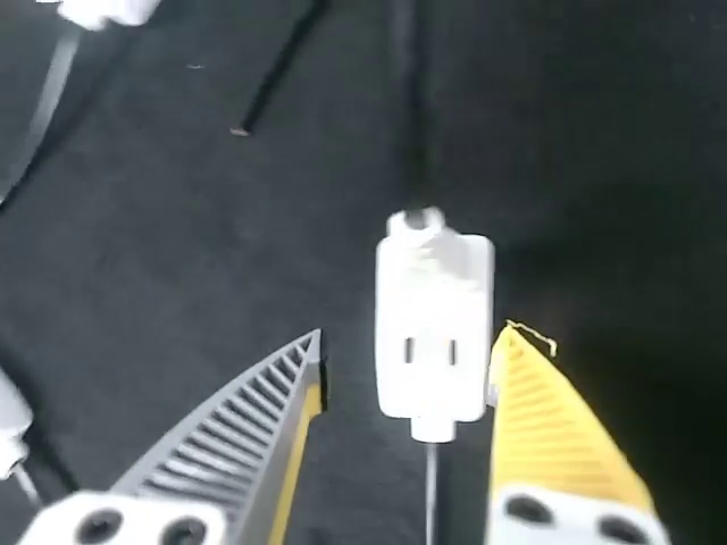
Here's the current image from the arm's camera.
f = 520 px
Identify the one closer to the camera: the surface at (x=151, y=430) or the surface at (x=476, y=75).
Answer:
Of the surface at (x=151, y=430) and the surface at (x=476, y=75), the shallower in depth is the surface at (x=476, y=75).
The surface at (x=242, y=144) is how far from the camera?
Answer:
The estimated depth of the surface at (x=242, y=144) from the camera is 16.1 cm.
Is the surface at (x=440, y=106) less than 9 cm away from where the picture was taken? True or false?
Answer:
false
In this picture, how far from the camera is the surface at (x=562, y=286)?
Answer:
Looking through the camera, the surface at (x=562, y=286) is about 14.2 cm away.
Kindly provide the distance between the surface at (x=523, y=217) and the surface at (x=476, y=75).
Answer:
Taking depth into account, the surface at (x=523, y=217) and the surface at (x=476, y=75) are 4.2 cm apart.
How far does the camera sit from the surface at (x=623, y=249)?
Answer:
From the lens, the surface at (x=623, y=249) is about 13.8 cm away.
